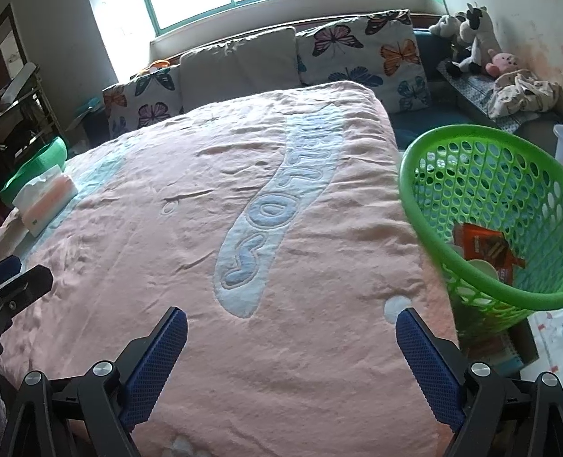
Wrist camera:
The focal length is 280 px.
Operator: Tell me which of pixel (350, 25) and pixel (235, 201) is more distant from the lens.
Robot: Pixel (350, 25).
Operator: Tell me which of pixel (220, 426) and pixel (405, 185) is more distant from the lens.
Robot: Pixel (405, 185).
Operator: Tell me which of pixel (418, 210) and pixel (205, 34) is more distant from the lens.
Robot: Pixel (205, 34).
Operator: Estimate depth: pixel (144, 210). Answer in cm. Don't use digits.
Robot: Thirty-six centimetres.
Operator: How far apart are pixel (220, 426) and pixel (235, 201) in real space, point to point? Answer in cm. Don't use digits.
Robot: Twenty-three centimetres.
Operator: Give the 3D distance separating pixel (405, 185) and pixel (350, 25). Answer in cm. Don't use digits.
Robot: One hundred nine centimetres.
